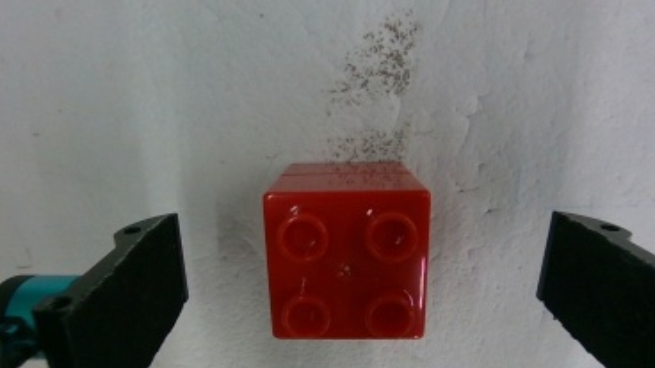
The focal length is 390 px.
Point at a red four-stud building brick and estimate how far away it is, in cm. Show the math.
Pixel: (347, 251)
Edges: (266, 250), (428, 250)
Span in pixels = 428 − 266 = 162 px
Physical span ≈ 3.1 cm
Depth = focal length × physical span / span in pixels = 390 × 3.1 / 162 = 7.5 cm
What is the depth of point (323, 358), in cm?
12.9
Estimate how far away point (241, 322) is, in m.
0.13
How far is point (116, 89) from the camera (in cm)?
10.9
